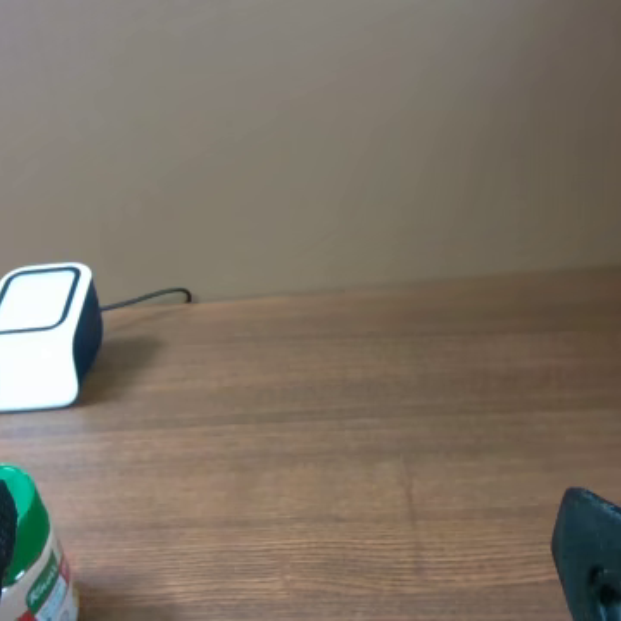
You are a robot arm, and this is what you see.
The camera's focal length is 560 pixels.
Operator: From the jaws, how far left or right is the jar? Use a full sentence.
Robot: The lateral offset of the jar from the gripper fingertips is 0.111 m to the left.
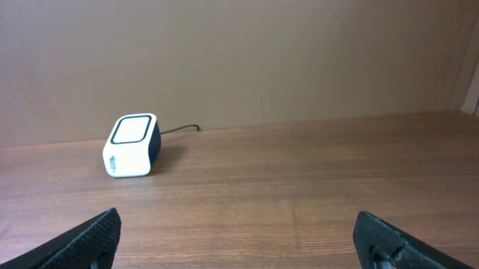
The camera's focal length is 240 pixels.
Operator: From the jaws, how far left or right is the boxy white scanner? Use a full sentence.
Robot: The lateral offset of the boxy white scanner from the gripper fingertips is 0.202 m to the left.
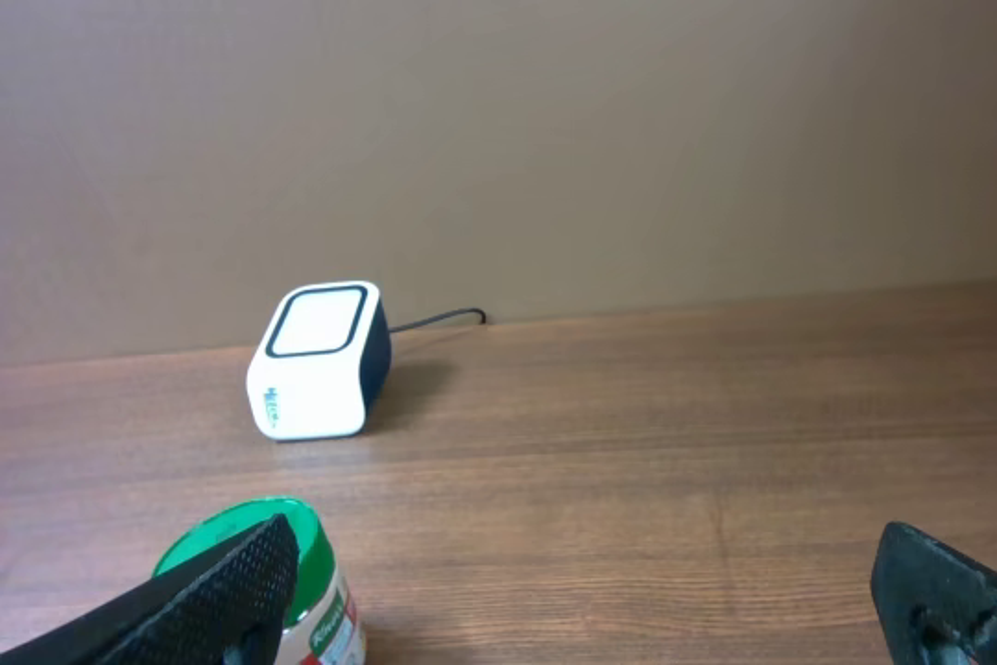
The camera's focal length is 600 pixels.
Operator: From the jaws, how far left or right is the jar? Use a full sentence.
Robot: The lateral offset of the jar from the gripper fingertips is 0.110 m to the left.
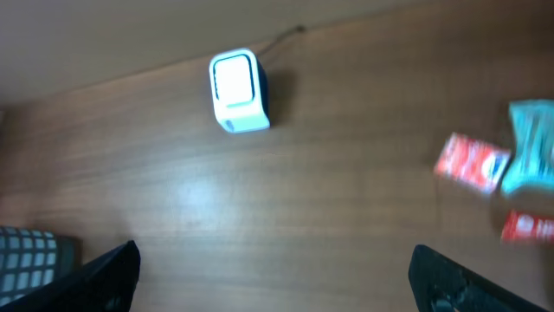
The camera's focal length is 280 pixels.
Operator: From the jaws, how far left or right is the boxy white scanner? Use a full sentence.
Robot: The lateral offset of the boxy white scanner from the gripper fingertips is 0.066 m to the left.
